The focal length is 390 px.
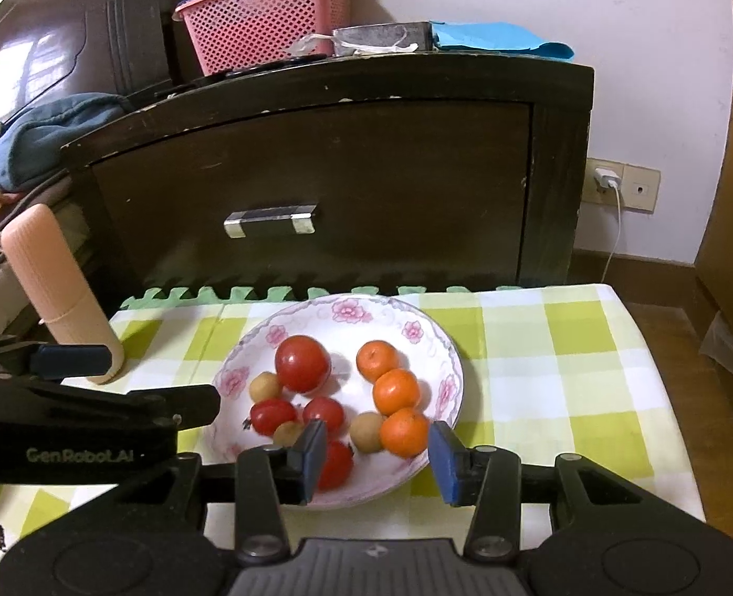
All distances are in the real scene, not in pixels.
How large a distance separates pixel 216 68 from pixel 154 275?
13.10 inches

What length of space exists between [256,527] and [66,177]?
52.8 centimetres

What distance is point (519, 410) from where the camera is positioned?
0.844 ft

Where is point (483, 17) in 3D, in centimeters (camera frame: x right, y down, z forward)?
(19.2, -48.6, 52.0)

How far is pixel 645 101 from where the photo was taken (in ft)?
1.71

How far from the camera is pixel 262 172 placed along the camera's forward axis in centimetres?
33.6

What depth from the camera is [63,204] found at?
0.38 metres

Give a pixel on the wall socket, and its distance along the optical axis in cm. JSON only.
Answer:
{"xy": [627, 187], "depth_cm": 62.1}

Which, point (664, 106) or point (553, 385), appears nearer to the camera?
point (553, 385)

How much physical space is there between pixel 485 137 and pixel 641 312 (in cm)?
70.5

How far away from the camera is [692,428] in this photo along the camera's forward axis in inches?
18.81

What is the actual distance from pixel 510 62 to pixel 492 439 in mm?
271

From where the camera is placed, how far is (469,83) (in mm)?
254

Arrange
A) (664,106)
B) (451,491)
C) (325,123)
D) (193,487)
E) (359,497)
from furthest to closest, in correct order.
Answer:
(664,106) > (325,123) > (359,497) > (451,491) > (193,487)

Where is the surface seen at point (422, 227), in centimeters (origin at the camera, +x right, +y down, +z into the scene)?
(5.0, -6.3, 34.2)

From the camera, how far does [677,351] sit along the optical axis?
620 mm

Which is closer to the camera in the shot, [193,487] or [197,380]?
[193,487]

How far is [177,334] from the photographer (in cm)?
38.1
